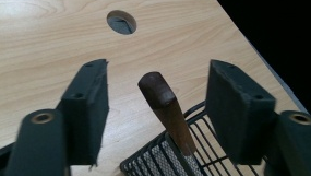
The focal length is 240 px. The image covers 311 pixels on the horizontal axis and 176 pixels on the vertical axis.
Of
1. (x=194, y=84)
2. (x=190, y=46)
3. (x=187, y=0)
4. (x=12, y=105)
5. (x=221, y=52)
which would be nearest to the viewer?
(x=12, y=105)

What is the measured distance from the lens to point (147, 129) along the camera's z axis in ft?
0.975

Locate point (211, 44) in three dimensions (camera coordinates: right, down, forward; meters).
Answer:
(0.100, -0.079, 0.432)

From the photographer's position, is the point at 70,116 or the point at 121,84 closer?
the point at 70,116

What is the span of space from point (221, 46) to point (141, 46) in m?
0.167

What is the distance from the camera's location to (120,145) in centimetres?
27.3

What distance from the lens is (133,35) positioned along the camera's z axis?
0.366m

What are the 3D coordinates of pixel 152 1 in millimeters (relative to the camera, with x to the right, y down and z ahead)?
(-6, -156, 424)

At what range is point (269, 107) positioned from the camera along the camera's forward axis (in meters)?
0.078

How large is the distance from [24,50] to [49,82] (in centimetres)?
5.2

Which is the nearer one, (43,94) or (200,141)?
(43,94)

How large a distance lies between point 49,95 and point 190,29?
27.3 centimetres

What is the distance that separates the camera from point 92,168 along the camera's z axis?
24.8cm

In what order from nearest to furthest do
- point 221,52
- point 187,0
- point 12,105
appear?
point 12,105 < point 221,52 < point 187,0

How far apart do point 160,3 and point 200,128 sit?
0.826 feet

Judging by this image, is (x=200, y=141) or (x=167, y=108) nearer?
(x=167, y=108)

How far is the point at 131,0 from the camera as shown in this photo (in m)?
0.404

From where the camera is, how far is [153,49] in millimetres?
368

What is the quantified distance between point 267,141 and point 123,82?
249 millimetres

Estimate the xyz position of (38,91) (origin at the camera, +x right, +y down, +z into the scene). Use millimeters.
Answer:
(-133, 4, 263)

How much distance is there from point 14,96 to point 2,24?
10.2cm

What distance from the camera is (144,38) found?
372mm

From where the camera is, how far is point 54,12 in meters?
0.326
